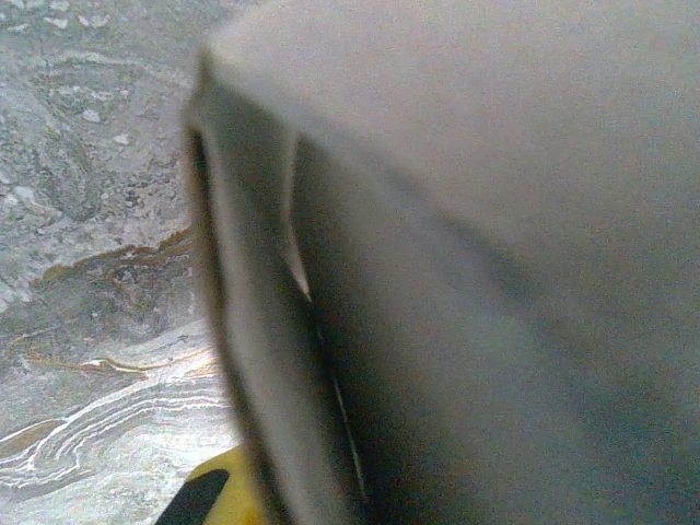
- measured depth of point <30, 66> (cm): 8.2
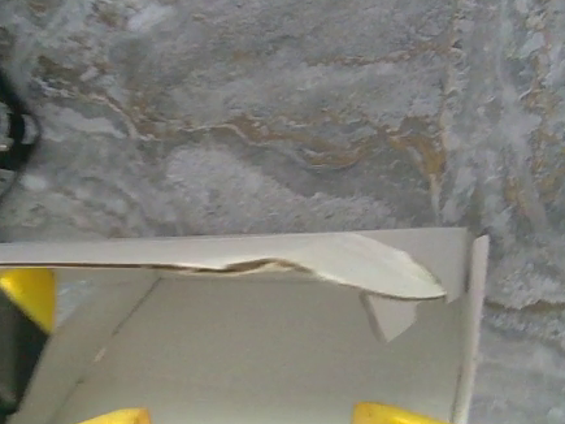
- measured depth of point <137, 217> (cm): 33.0
